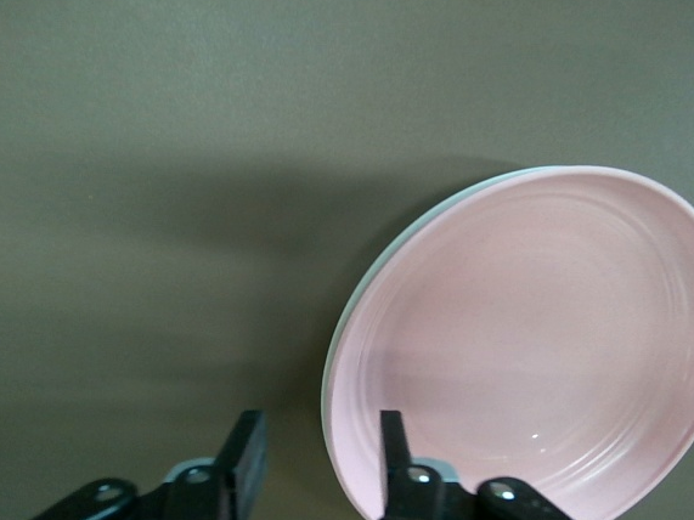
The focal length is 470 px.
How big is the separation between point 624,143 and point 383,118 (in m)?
0.121

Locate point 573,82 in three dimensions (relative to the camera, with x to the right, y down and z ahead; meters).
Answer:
(0.101, -0.080, 0.209)

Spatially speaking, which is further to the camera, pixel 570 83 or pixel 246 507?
pixel 570 83

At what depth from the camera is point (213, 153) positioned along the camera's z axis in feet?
0.612

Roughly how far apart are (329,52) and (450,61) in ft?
0.167

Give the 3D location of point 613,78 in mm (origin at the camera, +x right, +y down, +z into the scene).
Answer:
(122, -83, 213)

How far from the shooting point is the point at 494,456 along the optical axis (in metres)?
0.250

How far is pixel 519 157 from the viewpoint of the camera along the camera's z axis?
21.4 centimetres

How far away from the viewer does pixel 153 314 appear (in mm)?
199

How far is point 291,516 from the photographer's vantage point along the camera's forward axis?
0.791ft

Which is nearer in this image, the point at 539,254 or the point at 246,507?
the point at 246,507

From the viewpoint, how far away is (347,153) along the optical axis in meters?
0.197

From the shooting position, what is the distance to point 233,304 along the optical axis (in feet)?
0.672

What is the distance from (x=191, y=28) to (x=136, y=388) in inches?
5.89

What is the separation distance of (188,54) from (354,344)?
0.433ft

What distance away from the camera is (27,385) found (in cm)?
19.6

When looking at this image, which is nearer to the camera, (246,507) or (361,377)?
(246,507)

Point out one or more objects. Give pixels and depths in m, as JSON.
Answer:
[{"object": "flat beige plate", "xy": [357, 297], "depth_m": 0.197}]
